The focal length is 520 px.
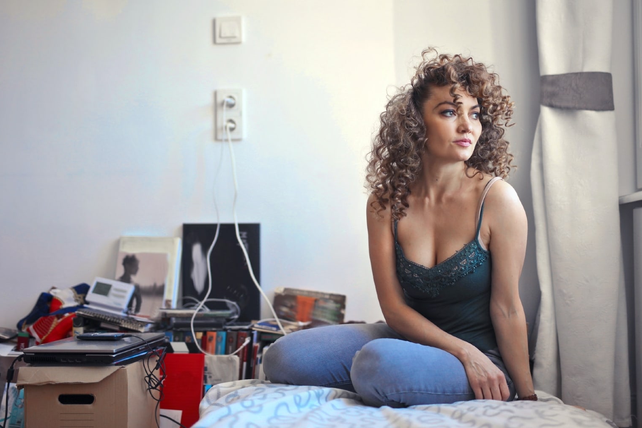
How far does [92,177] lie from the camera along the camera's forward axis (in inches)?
84.3

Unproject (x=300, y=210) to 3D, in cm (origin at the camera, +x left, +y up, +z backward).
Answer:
(8, 1, -204)

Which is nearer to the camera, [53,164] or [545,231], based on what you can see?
[545,231]

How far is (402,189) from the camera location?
53.6 inches

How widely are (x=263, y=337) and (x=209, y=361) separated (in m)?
0.20

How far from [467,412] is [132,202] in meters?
1.62

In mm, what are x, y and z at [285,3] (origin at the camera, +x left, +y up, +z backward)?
(141, 837, -2068)

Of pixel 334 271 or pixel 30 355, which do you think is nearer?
pixel 30 355

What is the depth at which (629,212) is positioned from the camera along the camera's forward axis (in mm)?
1780

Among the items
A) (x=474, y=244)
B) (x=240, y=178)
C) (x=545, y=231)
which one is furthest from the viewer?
(x=240, y=178)

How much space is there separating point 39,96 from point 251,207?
1.01 m

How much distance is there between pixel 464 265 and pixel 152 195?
4.48ft

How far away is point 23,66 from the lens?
2.19 metres

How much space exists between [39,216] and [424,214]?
164 cm

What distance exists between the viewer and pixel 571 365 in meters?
1.64

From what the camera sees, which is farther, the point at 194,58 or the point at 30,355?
the point at 194,58

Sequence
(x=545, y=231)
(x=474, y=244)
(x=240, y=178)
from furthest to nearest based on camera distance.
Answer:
(x=240, y=178) > (x=545, y=231) > (x=474, y=244)

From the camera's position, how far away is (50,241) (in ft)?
7.02

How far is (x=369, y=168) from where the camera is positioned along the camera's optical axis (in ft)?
4.84

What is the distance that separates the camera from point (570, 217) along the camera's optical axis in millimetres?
1695

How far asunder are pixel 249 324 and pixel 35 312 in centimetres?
83

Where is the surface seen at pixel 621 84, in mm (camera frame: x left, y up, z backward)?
(-1050, 453, -1802)

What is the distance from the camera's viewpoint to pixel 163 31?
212 centimetres
